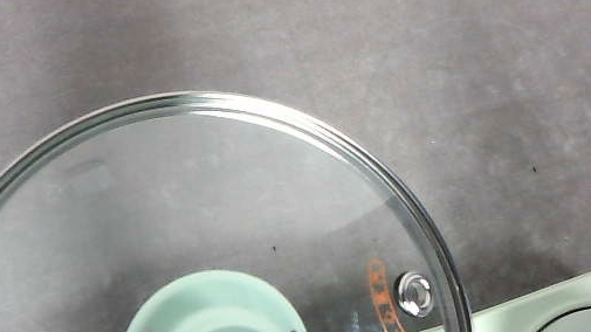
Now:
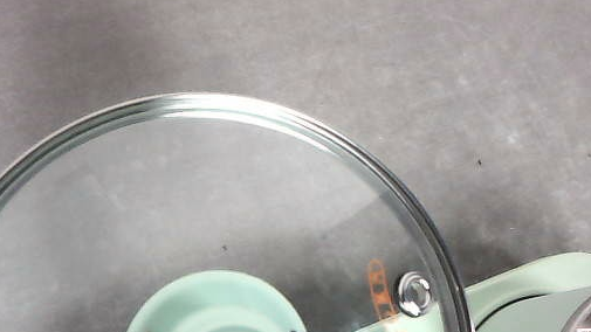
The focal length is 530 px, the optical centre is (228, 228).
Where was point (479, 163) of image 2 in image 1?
[534, 170]
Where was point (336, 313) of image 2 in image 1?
hidden
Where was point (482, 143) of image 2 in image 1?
[538, 150]
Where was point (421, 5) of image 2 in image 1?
[478, 8]
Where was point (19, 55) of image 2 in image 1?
[78, 53]
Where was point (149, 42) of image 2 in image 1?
[204, 42]
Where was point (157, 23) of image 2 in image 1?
[212, 24]
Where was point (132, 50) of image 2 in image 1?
[188, 50]
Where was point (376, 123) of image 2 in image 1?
[429, 127]
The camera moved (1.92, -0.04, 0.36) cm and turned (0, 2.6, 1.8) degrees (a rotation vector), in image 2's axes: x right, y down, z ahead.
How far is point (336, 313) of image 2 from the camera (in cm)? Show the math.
In image 1: hidden, so can't triangulate
Estimated depth ≈ 36.7 cm
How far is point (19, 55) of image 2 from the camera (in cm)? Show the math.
In image 1: (78, 53)
Lens distortion: small
With the camera's turn undone = (78, 53) rotated by (0, -2.6, -1.8) degrees = (46, 56)
Parallax in x = 46 − 19 = 27 px
Pixels from centre = 46 − 228 = -182 px
Depth = (focal length × move right − pixels from centre × move ahead) ÷ parallax = (530 × 1.92 − (-182) × 0.36) ÷ 27 = (1017.6 − (-65.52)) ÷ 27 = 1083.12 ÷ 27 = 40.1 cm
